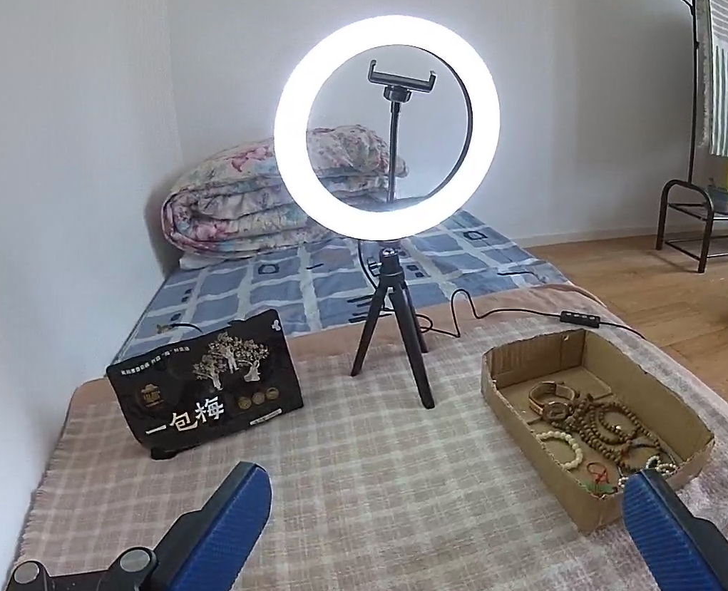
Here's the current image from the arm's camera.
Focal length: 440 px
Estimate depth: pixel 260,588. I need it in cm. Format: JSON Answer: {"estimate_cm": 33.3}
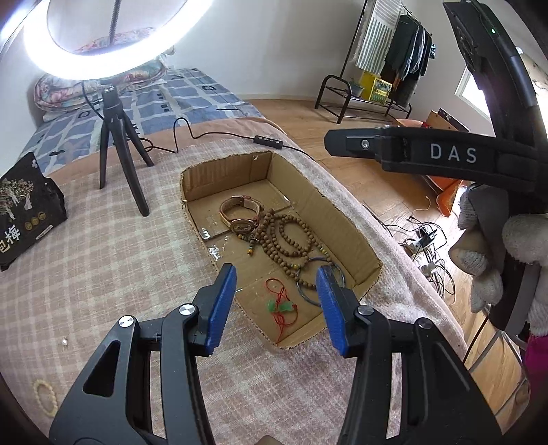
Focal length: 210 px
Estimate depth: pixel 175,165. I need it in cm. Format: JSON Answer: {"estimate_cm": 37.4}
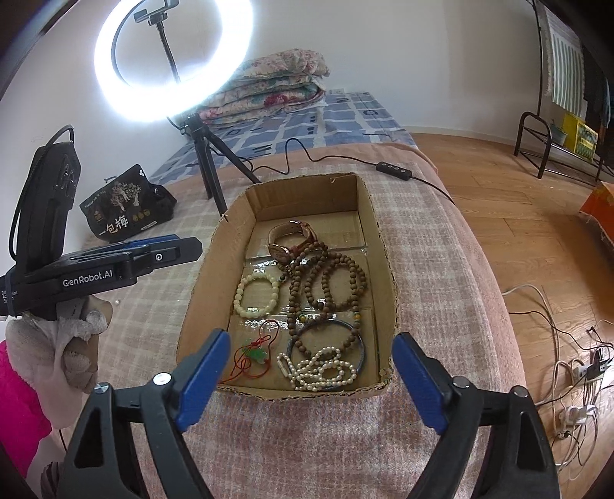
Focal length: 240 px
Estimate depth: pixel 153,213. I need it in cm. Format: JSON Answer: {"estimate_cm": 41.6}
